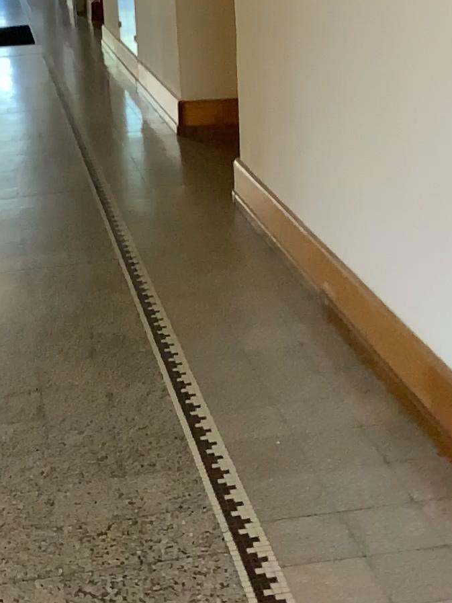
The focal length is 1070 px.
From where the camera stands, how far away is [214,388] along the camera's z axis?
11.3 feet

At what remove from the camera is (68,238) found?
492 centimetres

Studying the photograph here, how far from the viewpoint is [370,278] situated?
3.58 meters

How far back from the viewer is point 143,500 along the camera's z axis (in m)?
2.84

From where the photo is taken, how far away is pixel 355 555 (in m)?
2.58

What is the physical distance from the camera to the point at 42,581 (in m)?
2.52

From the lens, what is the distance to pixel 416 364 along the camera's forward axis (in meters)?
3.15

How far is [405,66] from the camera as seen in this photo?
3046mm
